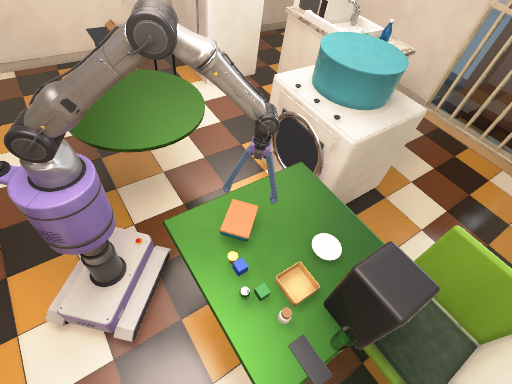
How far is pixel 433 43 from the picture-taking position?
3431 mm

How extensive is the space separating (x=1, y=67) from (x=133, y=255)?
2.939 m

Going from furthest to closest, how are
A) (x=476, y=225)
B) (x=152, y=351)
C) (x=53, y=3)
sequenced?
(x=53, y=3) → (x=476, y=225) → (x=152, y=351)

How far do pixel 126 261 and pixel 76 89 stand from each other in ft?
3.936

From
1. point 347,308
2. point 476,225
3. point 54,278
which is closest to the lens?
point 347,308

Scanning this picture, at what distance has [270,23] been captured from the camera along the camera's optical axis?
15.450ft

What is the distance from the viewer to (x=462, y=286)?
1.397m

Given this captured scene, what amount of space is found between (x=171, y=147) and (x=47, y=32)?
1995 mm

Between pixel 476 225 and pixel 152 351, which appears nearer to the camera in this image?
pixel 152 351

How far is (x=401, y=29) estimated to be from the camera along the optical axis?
12.028ft

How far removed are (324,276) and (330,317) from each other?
0.179m

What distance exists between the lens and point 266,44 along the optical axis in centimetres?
442.2

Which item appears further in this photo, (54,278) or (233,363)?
(54,278)

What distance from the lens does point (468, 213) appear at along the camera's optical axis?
269.1 centimetres

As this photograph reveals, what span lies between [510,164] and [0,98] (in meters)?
5.342

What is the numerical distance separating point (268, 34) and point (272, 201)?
13.759 ft

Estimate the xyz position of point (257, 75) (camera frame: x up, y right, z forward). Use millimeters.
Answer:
(1503, 19, 3809)

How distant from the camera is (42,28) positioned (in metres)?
3.136

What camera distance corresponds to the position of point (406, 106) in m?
2.121

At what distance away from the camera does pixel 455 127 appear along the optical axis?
353.3 centimetres

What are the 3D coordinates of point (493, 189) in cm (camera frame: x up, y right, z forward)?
(2.5, 236.8, 294.4)

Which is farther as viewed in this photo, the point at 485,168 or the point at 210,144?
the point at 485,168

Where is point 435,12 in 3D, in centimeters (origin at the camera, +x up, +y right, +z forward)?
(200.6, 200.6, 330.1)
